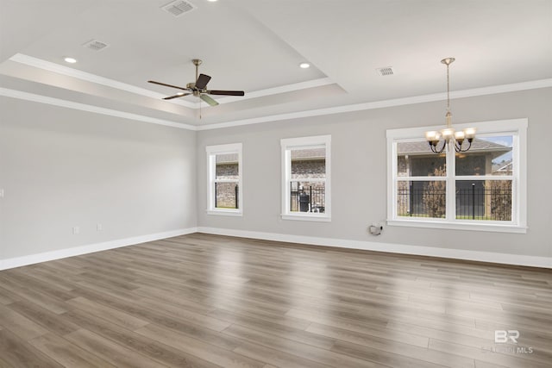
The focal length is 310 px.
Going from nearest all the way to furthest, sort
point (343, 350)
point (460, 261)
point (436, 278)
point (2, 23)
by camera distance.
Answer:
point (343, 350) → point (2, 23) → point (436, 278) → point (460, 261)

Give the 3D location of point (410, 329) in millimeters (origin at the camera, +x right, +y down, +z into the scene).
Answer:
(1137, 1228, 2637)

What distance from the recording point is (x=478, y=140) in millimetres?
5117

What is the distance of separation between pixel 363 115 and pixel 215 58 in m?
2.88

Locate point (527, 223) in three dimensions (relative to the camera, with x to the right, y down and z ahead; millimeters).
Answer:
(3708, 585, 4617)

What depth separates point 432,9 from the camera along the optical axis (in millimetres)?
2715

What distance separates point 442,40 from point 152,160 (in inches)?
227

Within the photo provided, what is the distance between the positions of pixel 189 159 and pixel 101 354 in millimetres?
5821

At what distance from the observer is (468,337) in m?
2.51

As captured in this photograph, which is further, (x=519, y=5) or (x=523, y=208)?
(x=523, y=208)

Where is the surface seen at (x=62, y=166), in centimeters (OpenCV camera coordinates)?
(-365, -29, 535)

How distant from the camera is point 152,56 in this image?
4340 mm

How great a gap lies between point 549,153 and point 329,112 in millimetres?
3458

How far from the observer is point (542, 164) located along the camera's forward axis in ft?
14.9

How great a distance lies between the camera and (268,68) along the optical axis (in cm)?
481

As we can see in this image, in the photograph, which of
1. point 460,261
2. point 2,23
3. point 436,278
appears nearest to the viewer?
point 2,23

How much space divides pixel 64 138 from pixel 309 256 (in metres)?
4.66

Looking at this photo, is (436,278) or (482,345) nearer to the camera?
(482,345)

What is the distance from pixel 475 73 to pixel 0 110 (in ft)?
22.5

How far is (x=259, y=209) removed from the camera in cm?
698

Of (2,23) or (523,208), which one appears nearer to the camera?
(2,23)

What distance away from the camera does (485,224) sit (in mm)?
4871

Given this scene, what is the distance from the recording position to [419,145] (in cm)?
550
